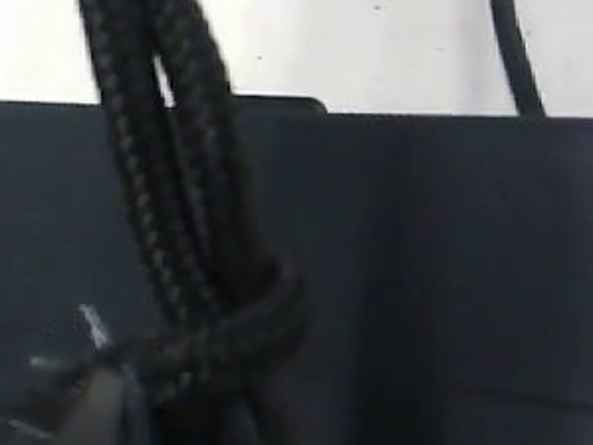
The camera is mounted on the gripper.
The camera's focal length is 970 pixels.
Q1. Estimate how far the point at column 98, row 225 lies from the point at column 379, row 56 in the physical scene.
A1. about 12.7 centimeters

Q2. Give the depth of the point at column 429, row 2 relative to the camera.
A2. about 30.7 centimeters

Q3. Please compute the straight-line distance between the point at column 429, row 2 and the point at column 80, row 64.
A3. about 11.9 centimeters

Q4. How far off is the point at column 379, row 56 from whoever took this picture?
A4. about 30.3 centimeters

Q5. I need the actual distance from the point at column 320, row 40 to the point at column 250, row 86, not the on-screen one.
A5. about 2.6 centimeters

Q6. Pick the nearer of the point at column 98, row 225 and the point at column 250, row 86.
A6. the point at column 98, row 225

Q7. Let me know the depth of the point at column 320, row 40.
A7. about 31.3 centimeters

Q8. At what distance from the camera does the point at column 478, row 42 appear?
A8. about 29.6 centimeters

